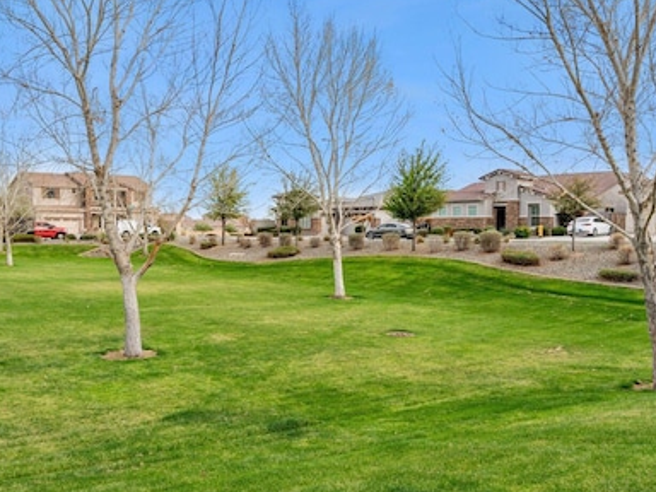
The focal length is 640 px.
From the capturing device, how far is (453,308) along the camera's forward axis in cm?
2011

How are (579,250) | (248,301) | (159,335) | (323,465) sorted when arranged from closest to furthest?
(323,465), (159,335), (248,301), (579,250)

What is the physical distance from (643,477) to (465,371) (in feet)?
21.3

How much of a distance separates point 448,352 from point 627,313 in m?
8.19

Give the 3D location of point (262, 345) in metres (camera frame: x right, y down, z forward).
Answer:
(-1.33, 1.99, 12.74)

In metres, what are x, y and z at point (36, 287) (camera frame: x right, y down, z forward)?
(-10.63, 1.54, 22.54)

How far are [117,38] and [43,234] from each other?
50.2 m

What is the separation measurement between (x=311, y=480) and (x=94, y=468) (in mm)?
2168

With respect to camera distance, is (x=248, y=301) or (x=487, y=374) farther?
(x=248, y=301)

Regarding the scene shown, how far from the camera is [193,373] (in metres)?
10.3

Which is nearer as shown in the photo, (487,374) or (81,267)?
(487,374)

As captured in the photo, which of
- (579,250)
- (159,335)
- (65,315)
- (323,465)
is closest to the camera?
(323,465)

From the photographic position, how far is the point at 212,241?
45574mm

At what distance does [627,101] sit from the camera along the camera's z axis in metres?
9.39

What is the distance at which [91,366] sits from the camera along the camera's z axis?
1053 centimetres

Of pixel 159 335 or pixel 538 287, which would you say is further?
pixel 538 287

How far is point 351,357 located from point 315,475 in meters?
6.74

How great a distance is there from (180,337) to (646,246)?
8.83m

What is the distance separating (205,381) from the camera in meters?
9.77

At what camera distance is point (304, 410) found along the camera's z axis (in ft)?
27.4

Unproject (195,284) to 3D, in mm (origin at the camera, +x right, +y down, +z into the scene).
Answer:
(-5568, 1612, 26422)

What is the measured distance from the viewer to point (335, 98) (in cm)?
2233

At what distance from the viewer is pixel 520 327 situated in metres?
16.5
